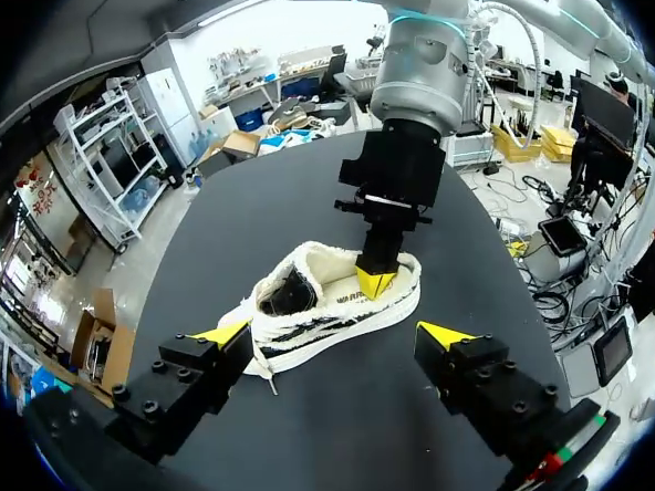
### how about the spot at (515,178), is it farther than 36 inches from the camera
Yes.

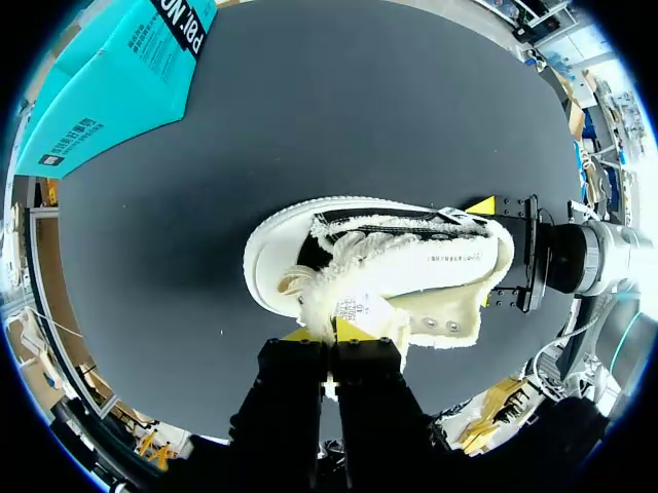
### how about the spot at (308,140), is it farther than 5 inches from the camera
Yes.

